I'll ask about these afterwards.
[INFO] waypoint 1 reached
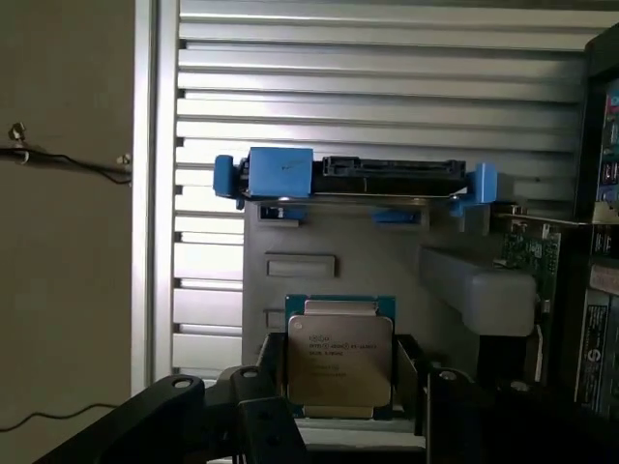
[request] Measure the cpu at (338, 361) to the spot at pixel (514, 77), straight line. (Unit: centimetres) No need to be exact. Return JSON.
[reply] {"estimate_cm": 28}
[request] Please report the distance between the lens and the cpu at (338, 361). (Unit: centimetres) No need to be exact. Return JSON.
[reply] {"estimate_cm": 14}
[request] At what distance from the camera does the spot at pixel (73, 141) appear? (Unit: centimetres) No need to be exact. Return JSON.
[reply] {"estimate_cm": 115}
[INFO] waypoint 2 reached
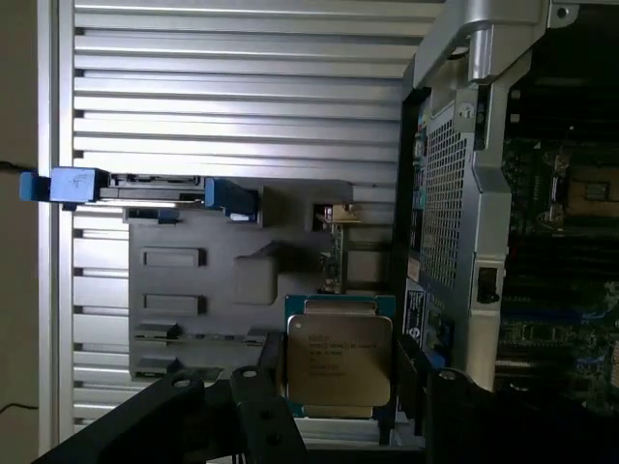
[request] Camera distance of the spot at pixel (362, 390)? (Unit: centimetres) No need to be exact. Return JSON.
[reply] {"estimate_cm": 14}
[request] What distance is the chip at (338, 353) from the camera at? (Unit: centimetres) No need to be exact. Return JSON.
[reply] {"estimate_cm": 14}
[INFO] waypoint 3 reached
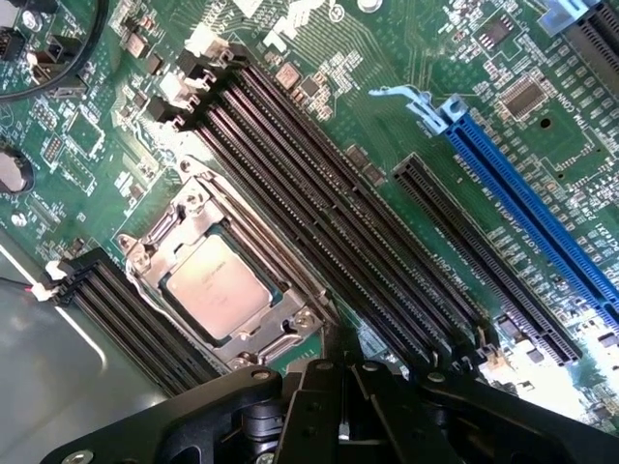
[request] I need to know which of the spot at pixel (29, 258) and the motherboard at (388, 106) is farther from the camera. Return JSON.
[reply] {"estimate": "spot at pixel (29, 258)"}
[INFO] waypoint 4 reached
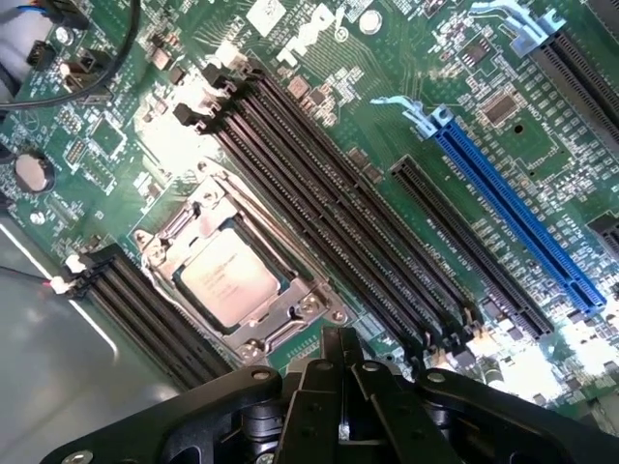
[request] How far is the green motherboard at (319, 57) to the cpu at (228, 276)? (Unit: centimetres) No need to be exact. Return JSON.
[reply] {"estimate_cm": 11}
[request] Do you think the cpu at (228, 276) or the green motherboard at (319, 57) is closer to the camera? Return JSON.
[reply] {"estimate": "green motherboard"}
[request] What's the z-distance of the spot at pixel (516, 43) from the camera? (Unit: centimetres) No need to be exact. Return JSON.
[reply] {"estimate_cm": 13}
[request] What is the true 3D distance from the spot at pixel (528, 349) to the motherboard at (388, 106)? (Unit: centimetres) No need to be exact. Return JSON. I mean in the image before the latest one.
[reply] {"estimate_cm": 10}
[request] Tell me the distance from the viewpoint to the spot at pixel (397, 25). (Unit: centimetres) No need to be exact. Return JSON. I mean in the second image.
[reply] {"estimate_cm": 35}
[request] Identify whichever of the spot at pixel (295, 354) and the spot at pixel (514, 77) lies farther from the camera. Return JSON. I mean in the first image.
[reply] {"estimate": "spot at pixel (514, 77)"}
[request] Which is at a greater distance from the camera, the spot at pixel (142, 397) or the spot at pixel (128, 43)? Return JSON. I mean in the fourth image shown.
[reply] {"estimate": "spot at pixel (142, 397)"}
